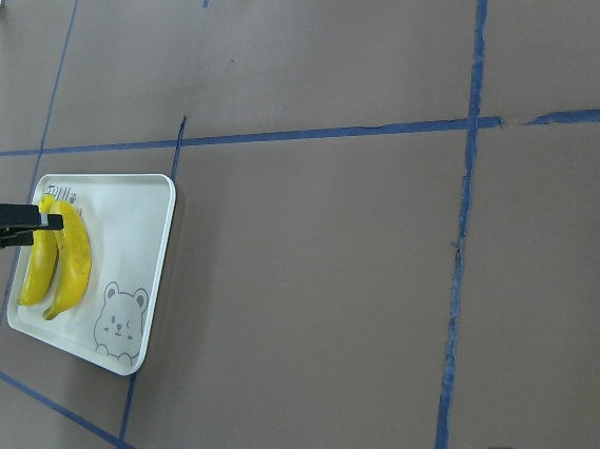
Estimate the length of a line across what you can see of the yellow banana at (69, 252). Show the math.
Physical size ≈ 16.0 cm
Edge pixels: (65, 309), (73, 208)
Apparent size = √((73 − 65)² + (309 − 208)²) = 101 px
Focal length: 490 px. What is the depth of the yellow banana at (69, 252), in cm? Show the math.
Depth = focal length × physical size ÷ apparent size = 490 × 16.0 ÷ 101 = 77.6 cm
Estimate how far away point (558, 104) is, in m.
0.394
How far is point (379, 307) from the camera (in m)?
0.447
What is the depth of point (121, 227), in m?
0.712
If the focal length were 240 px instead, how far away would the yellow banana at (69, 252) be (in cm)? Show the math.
Depth = focal length × physical size ÷ apparent size = 240 × 16.0 ÷ 101 = 38.0 cm
